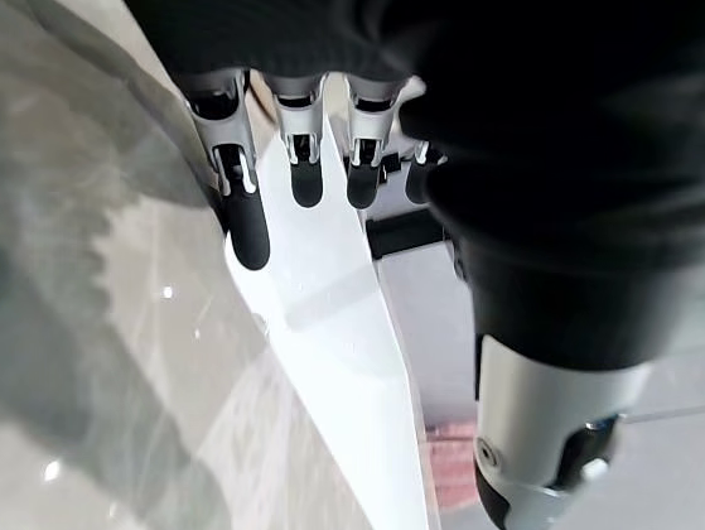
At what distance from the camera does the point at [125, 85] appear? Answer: Around 4.4in.
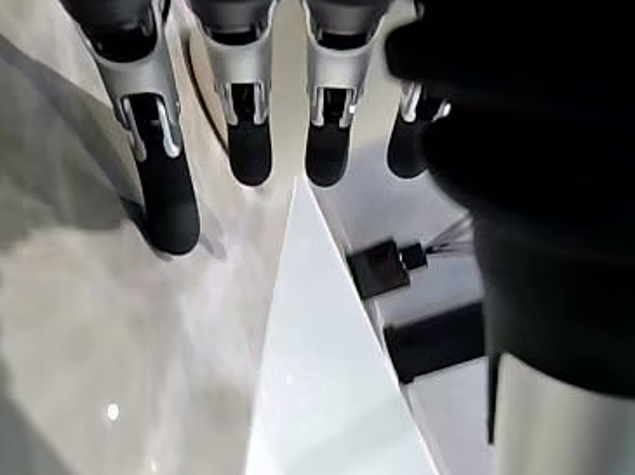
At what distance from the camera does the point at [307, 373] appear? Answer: Around 17.8in.
